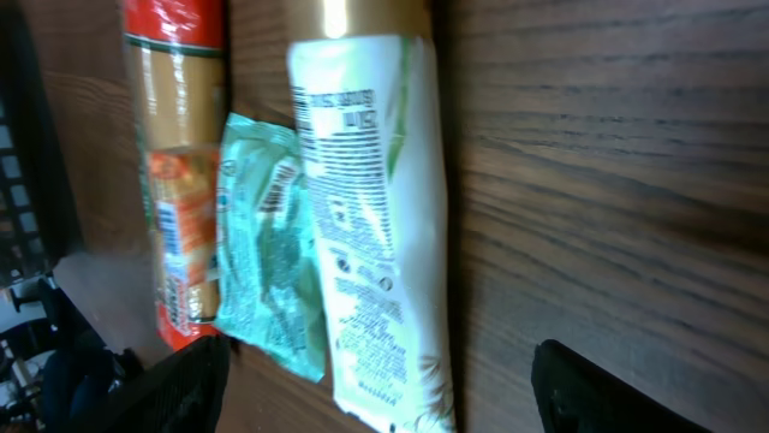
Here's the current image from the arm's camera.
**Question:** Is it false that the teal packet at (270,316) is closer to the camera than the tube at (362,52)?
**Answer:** yes

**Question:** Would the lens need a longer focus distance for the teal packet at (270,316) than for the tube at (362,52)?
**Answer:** yes

